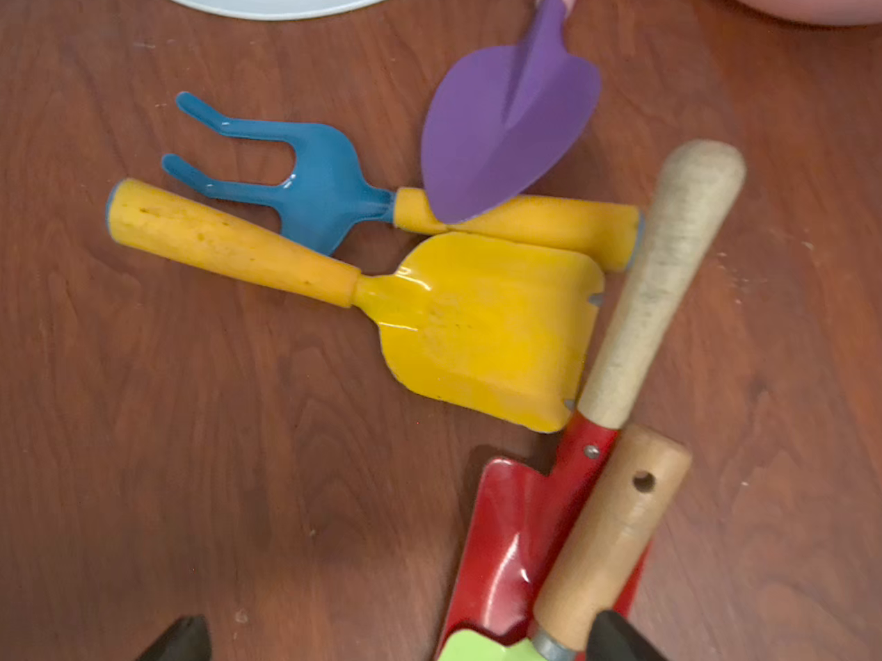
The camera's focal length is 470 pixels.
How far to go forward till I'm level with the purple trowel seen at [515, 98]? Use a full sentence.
Along the tool axis, the purple trowel seen at [515, 98] sits beyond the tool tip by 17.3 cm.
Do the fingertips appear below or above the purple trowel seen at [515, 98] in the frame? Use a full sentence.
In the frame, the fingertips are below the purple trowel seen at [515, 98].
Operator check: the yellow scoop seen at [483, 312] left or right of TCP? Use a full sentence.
Relative to the end effector, the yellow scoop seen at [483, 312] falls on the right.
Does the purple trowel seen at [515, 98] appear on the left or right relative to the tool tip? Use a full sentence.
The lateral correction needed for the purple trowel seen at [515, 98] is to the right.
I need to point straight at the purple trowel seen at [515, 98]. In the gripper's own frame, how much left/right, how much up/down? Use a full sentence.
The in-plane displacement from the gripper axis to the purple trowel seen at [515, 98] amounts to 5.1 cm to the right and 9.3 cm up.
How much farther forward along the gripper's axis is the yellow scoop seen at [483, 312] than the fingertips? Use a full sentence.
The forward offset of the yellow scoop seen at [483, 312] from the gripper's fingertips along the tool axis is 12.1 cm.
